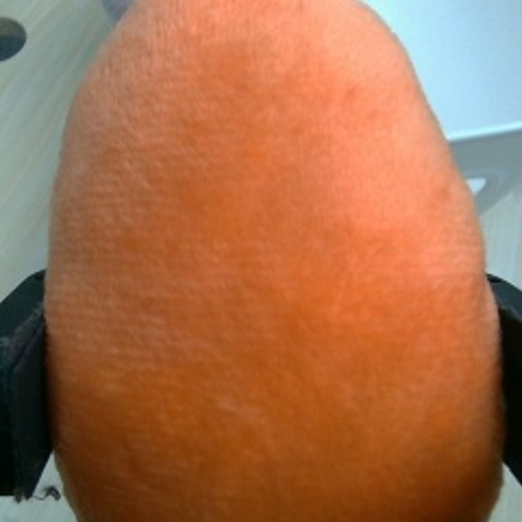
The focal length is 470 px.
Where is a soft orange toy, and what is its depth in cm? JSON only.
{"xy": [272, 353], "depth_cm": 6.0}
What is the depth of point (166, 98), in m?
0.064
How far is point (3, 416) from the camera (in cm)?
6.5
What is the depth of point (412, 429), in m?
0.062
